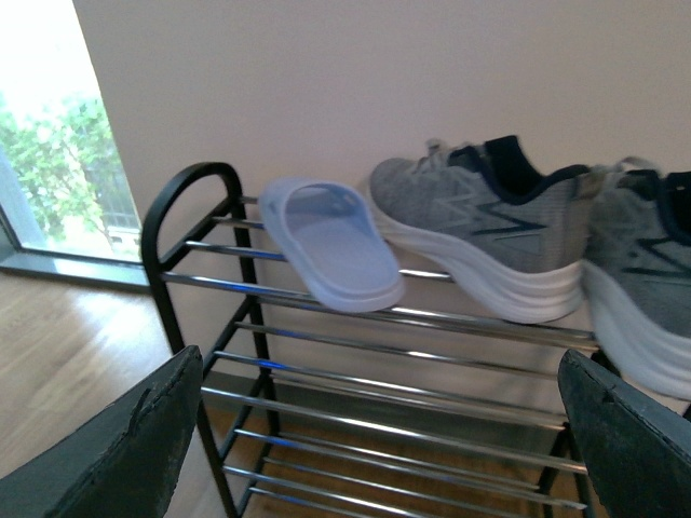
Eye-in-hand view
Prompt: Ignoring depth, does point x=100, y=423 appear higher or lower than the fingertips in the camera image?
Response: Lower.

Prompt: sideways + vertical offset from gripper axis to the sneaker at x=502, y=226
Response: 10.8 cm right and 6.6 cm down.

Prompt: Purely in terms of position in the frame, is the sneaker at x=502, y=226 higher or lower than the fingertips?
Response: Higher.

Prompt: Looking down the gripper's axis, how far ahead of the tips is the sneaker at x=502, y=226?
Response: 21.7 cm.

